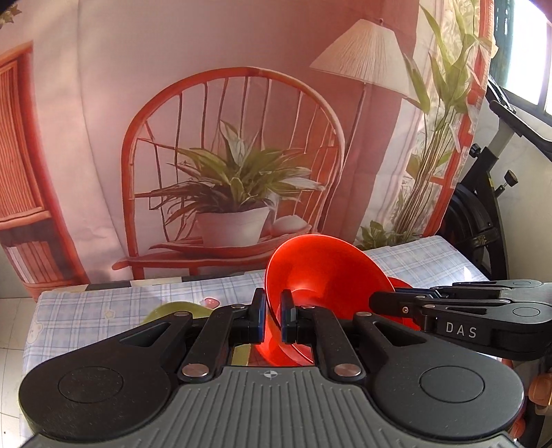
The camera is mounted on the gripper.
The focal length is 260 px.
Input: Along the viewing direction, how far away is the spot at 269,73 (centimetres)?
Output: 33.0
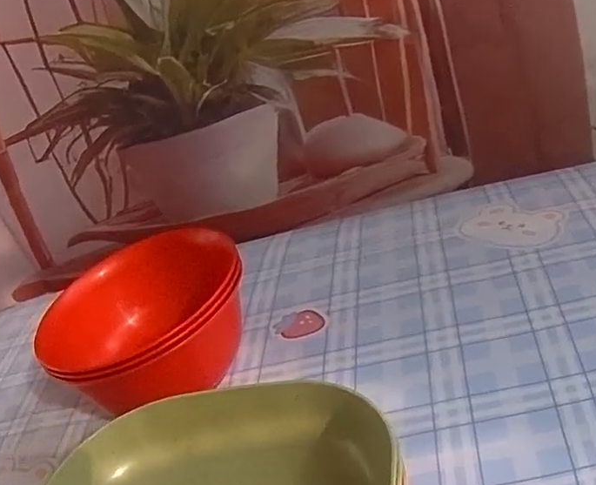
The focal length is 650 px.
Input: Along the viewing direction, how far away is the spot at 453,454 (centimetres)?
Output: 24.2
